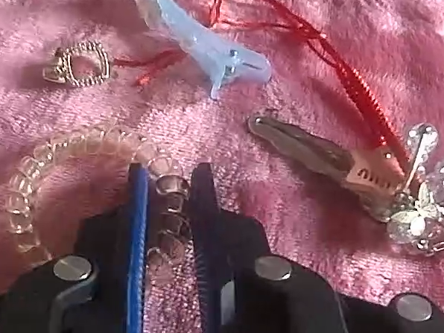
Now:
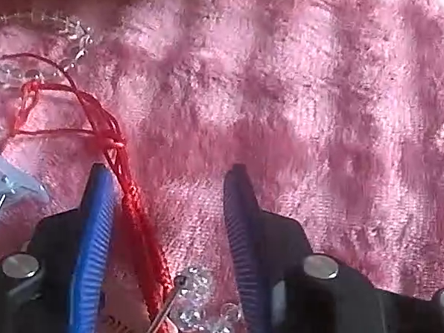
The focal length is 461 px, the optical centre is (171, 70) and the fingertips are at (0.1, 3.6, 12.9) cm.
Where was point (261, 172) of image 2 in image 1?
[430, 70]
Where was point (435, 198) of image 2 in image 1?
out of view
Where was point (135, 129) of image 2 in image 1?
[324, 29]
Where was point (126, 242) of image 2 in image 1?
[347, 115]
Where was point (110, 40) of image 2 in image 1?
out of view
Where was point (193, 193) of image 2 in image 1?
[385, 81]
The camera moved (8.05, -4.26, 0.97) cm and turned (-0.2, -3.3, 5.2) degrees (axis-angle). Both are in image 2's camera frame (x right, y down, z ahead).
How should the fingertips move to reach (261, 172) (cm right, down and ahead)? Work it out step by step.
In image 1: (430, 70)
Lens distortion: too large to triangulate
Estimated depth ≈ 14.1 cm
Right of the camera ≈ 2.9 cm
Down from the camera ≈ 3.2 cm
From the fingertips = (right, down, depth) - fingertips = (2.9, 3.2, 14.1) - (0.1, 3.6, 12.9) = (2.8, -0.4, 1.2) cm
Between the fingers? maybe
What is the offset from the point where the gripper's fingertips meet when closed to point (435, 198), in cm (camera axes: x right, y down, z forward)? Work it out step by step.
In image 1: out of view, so can't triangulate
Estimated depth ≈ 12.4 cm
Right of the camera ≈ 8.3 cm
Down from the camera ≈ 4.0 cm
From the fingertips = (right, down, depth) - fingertips = (8.3, 4.0, 12.4) - (0.1, 3.6, 12.9) = (8.2, 0.4, -0.5) cm
Between the fingers? no
